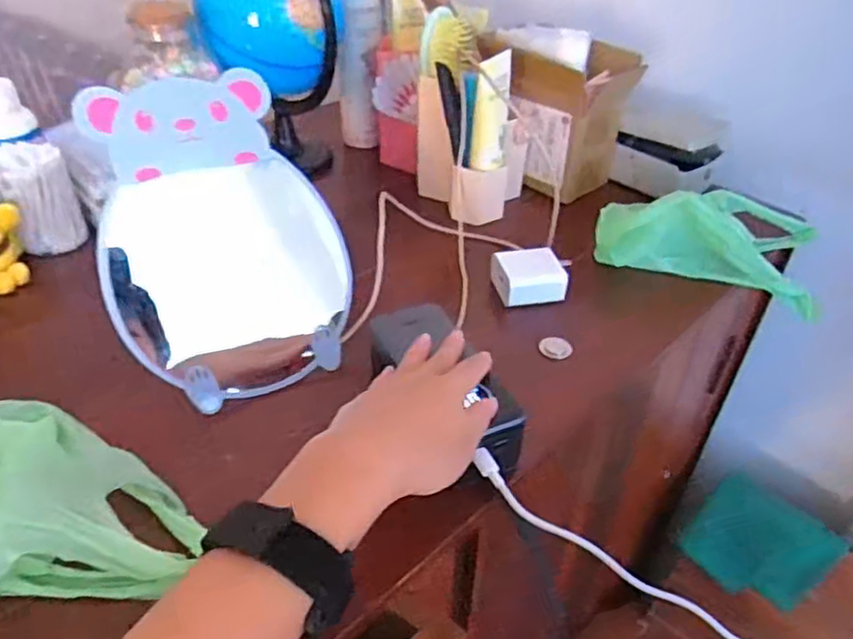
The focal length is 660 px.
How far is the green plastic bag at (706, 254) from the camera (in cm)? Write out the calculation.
Opposite edges: (594, 239), (812, 298)
True size: about 21.3 cm
Apparent size = sqrt((812 - 594)^2 + (298 - 239)^2) = 226 px
Distance = focal length * true size / apparent size = 660 * 21.3 / 226 = 62.2 cm
